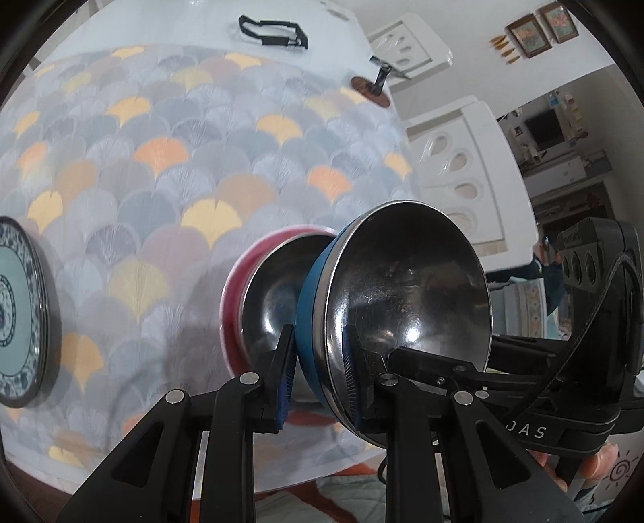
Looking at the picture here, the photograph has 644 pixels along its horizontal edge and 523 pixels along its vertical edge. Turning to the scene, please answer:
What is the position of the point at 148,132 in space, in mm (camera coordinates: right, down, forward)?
(-179, -142, 184)

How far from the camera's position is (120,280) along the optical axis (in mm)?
158

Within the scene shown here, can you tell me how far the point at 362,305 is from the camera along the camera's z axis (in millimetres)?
157

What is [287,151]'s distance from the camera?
10.25 inches

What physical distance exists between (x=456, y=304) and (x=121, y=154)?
318 millimetres

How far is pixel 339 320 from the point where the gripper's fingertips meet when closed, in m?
0.02

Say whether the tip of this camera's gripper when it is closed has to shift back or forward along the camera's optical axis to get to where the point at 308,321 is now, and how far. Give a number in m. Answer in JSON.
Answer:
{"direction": "back", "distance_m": 0.029}

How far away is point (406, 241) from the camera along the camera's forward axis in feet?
0.46

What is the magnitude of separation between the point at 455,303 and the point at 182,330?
0.20 meters

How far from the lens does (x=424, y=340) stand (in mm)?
148

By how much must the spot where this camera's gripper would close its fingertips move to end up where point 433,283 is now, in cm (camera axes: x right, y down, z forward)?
(7.2, -2.5, 1.3)

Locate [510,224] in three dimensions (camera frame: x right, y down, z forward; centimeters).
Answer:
(31.4, -7.3, 31.2)

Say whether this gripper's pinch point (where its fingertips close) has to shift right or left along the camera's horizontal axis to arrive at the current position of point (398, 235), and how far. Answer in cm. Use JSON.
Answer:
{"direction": "right", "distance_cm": 4.7}

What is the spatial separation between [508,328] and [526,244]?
1.59 m

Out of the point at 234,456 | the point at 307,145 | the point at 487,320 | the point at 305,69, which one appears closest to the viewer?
the point at 234,456

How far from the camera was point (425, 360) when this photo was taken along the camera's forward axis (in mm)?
117

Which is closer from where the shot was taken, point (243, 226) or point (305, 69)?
point (243, 226)

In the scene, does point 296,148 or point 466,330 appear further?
point 296,148

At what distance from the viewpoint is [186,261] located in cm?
19.1

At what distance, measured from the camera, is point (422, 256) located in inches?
5.53

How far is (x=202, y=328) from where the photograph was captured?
0.613 ft

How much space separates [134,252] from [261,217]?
0.12 meters

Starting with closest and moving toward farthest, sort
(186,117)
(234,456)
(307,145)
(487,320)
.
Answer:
(234,456), (487,320), (186,117), (307,145)

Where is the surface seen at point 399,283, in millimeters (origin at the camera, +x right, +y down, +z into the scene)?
(52, 10, 154)

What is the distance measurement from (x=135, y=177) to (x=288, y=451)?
307 millimetres

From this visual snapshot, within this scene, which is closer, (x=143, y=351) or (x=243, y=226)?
(x=143, y=351)

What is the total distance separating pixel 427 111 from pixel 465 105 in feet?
0.36
